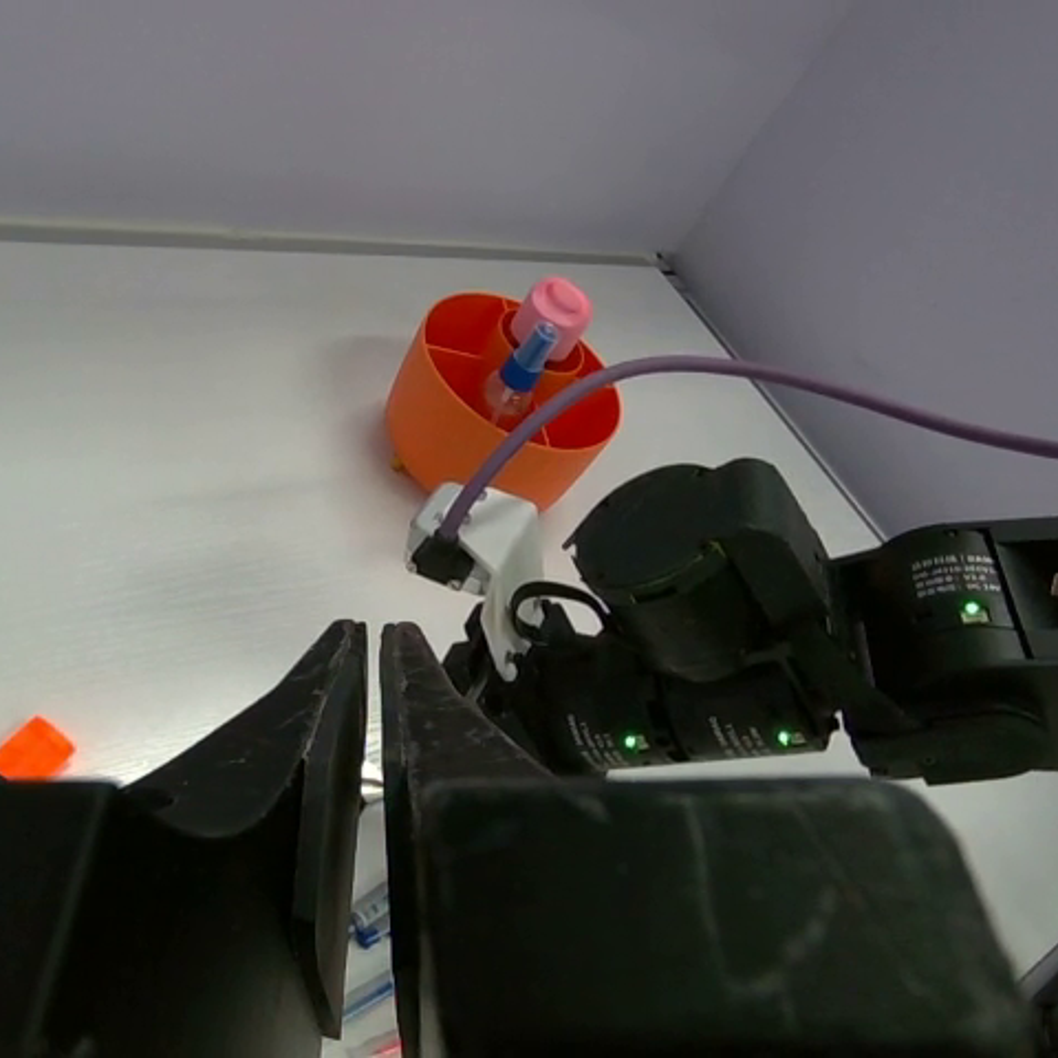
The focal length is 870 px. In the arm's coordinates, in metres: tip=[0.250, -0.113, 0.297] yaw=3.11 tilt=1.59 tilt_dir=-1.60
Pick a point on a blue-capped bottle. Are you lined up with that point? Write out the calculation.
Blue-capped bottle: at (510, 386)
Going straight down, the gripper lands at: (140, 1002)
Gap right in the picture ≈ 0.140 m
Gap up in the picture ≈ 0.320 m
Picture right, in the arm's axes = (cos(yaw), sin(yaw)) = (cos(3.11), sin(3.11)) = (-1.000, 0.032)
Picture up, in the arm's axes = (-sin(yaw), cos(yaw)) = (-0.032, -1.000)
Move = gap right × picture right + gap up × picture up = 0.140 × (-1.000, 0.032) + 0.320 × (-0.032, -1.000) = (-0.150, -0.316) m
Goal = tip + move = (0.250, -0.113) + (-0.150, -0.316) = (0.100, -0.429) m
Distance to move = √((-0.150)² + (-0.316)²) = 0.350 m
Lined up (within 0.02 m)? 0.350 ≥ 0.02, so no
